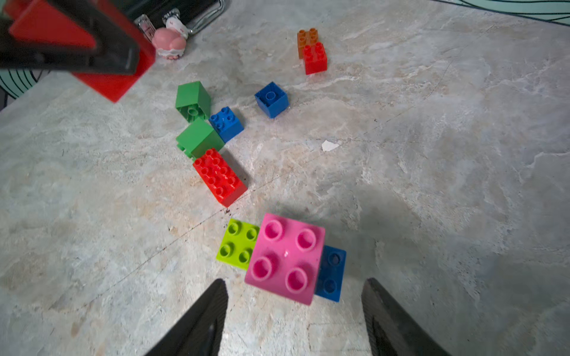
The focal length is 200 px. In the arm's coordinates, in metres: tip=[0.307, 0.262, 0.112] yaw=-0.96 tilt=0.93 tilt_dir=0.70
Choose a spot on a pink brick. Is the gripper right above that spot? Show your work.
Pink brick: at (286, 256)
Spot straight below the gripper: (292, 289)
Offset right in the picture: about -0.003 m
Offset up in the picture: about 0.015 m
Picture right, in the arm's axes = (cos(yaw), sin(yaw)) = (cos(-0.96), sin(-0.96)) = (0.574, -0.819)
Picture up, in the arm's axes = (-sin(yaw), cos(yaw)) = (0.819, 0.574)
Move = offset right * picture right + offset up * picture up = -0.003 * (0.574, -0.819) + 0.015 * (0.819, 0.574) = (0.011, 0.011) m
New position = tip + move = (0.307, 0.262) + (0.011, 0.011) = (0.318, 0.273) m
Distance to move = sqrt(0.011^2 + 0.011^2) = 0.016 m
Lined up (within 0.02 m)? 0.016 < 0.02, so yes
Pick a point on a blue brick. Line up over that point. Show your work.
Blue brick: at (331, 274)
Spot straight below the gripper: (292, 289)
Offset right in the picture: about 0.024 m
Offset up in the picture: about 0.009 m
Picture right, in the arm's axes = (cos(yaw), sin(yaw)) = (cos(-0.96), sin(-0.96)) = (0.574, -0.819)
Picture up, in the arm's axes = (-sin(yaw), cos(yaw)) = (0.819, 0.574)
Move = offset right * picture right + offset up * picture up = 0.024 * (0.574, -0.819) + 0.009 * (0.819, 0.574) = (0.021, -0.014) m
New position = tip + move = (0.307, 0.262) + (0.021, -0.014) = (0.328, 0.248) m
Distance to move = sqrt(0.021^2 + (-0.014)^2) = 0.025 m
Lined up already (within 0.02 m)? 0.025 >= 0.02, so no
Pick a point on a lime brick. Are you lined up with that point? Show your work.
Lime brick: at (237, 243)
Spot straight below the gripper: (292, 289)
Offset right in the picture: about -0.050 m
Offset up in the picture: about 0.029 m
Picture right, in the arm's axes = (cos(yaw), sin(yaw)) = (cos(-0.96), sin(-0.96)) = (0.574, -0.819)
Picture up, in the arm's axes = (-sin(yaw), cos(yaw)) = (0.819, 0.574)
Move = offset right * picture right + offset up * picture up = -0.050 * (0.574, -0.819) + 0.029 * (0.819, 0.574) = (-0.005, 0.058) m
New position = tip + move = (0.307, 0.262) + (-0.005, 0.058) = (0.302, 0.320) m
Distance to move = sqrt((-0.005)^2 + 0.058^2) = 0.058 m
Lined up (within 0.02 m)? 0.058 >= 0.02, so no
